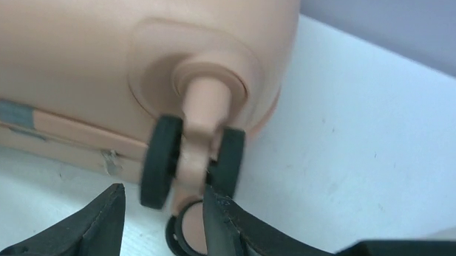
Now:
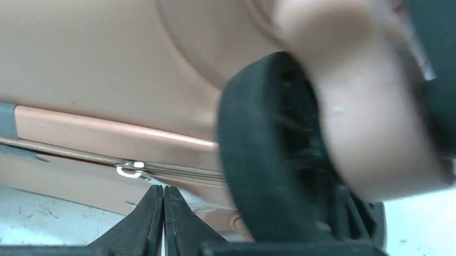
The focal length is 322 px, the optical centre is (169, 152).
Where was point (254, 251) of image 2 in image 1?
on the gripper
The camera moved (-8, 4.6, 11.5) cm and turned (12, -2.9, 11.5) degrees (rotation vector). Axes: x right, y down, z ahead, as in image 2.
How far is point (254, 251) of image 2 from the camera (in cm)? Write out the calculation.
Match in image 1: it moves with the camera, so can't triangulate
Depth ≈ 3.3 cm
